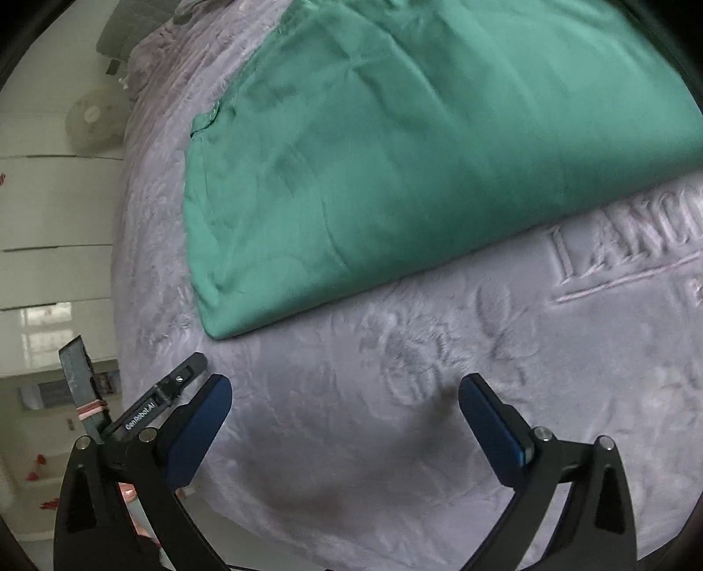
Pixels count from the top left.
(1) Quick one: depth of point x=480, y=410?
Solution: Relative to the camera, point x=480, y=410 sits at a depth of 3.3 inches.
(2) Need the farther of point x=199, y=323 and point x=238, y=328 from the camera.
Solution: Of point x=199, y=323 and point x=238, y=328, the camera is farther from point x=199, y=323.
(3) Distance of point x=271, y=78 from the lens?
Solution: The camera sees point x=271, y=78 at a depth of 7.4 inches.
(4) How far is point x=358, y=359 from where the picture was taken?
Solution: Point x=358, y=359 is at a depth of 6.3 inches.
